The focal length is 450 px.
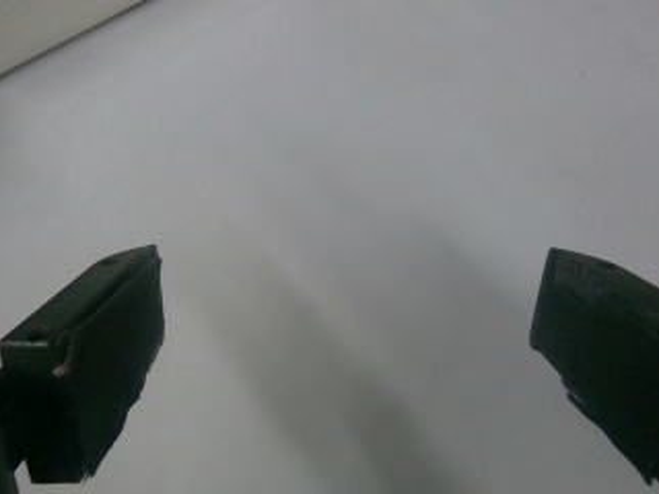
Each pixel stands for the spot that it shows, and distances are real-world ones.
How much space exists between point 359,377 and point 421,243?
0.07 meters

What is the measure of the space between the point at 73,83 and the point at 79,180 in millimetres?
77

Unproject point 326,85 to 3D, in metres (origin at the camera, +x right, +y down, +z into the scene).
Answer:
(-0.002, -0.095, 0.264)

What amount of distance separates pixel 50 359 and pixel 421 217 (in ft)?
0.61

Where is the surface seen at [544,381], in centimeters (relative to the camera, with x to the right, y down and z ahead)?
(8.8, 5.5, 18.8)

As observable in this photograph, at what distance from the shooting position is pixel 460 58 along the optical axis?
0.894 ft

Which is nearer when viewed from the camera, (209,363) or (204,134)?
(209,363)

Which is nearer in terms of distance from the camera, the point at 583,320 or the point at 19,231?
the point at 583,320

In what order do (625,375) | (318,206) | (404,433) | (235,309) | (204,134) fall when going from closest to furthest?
(625,375)
(404,433)
(235,309)
(318,206)
(204,134)

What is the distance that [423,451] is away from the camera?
17.6 centimetres

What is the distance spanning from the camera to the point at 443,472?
17.3 cm

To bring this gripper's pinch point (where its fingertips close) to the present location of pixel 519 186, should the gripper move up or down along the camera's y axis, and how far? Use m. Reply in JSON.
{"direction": "up", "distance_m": 0.037}

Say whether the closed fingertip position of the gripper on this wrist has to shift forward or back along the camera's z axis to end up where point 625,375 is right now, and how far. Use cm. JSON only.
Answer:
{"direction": "back", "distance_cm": 4.0}

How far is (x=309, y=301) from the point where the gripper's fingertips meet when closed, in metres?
0.09

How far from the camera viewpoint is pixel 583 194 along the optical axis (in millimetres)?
228

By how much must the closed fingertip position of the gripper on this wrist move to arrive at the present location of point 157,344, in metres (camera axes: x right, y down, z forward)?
(-0.036, 0.013, -0.027)

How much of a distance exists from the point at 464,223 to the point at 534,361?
0.227ft

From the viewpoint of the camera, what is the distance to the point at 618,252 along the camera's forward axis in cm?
21.4

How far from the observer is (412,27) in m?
0.29

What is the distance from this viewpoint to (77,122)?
0.26m

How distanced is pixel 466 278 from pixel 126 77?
232 mm

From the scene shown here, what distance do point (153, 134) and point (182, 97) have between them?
3.1 centimetres

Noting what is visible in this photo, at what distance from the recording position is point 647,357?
0.225ft

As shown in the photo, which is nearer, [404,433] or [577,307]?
[577,307]

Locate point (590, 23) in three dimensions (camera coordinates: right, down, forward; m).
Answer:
(0.160, -0.138, 0.285)

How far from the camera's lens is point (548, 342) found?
8.9 cm

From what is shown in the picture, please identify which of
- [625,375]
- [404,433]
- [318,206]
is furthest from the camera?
[318,206]
